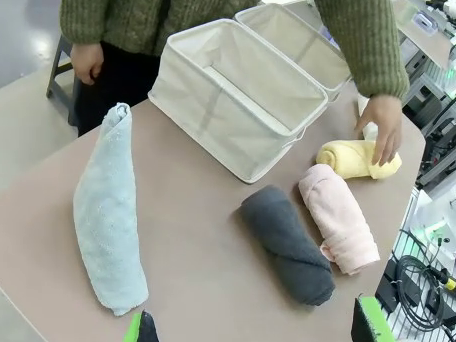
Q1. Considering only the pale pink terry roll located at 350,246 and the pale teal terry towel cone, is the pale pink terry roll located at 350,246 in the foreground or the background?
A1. the background

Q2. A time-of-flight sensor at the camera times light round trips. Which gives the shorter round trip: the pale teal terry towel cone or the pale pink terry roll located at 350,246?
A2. the pale teal terry towel cone

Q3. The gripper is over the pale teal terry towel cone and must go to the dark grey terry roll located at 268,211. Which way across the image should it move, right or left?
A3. right

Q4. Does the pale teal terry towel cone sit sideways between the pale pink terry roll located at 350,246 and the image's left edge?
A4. yes

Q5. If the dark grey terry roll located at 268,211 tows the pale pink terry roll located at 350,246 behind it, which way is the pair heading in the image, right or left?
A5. left

